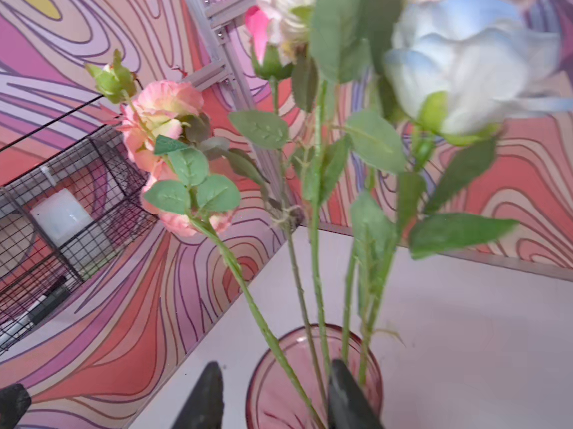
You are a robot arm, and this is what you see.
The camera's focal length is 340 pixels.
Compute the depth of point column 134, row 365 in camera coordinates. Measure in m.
0.616

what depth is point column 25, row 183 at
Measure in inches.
17.2

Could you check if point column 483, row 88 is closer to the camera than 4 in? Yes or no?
No

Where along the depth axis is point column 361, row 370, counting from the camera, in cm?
24.0

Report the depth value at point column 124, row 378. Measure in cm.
60.6

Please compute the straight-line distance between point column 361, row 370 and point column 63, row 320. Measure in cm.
49.9

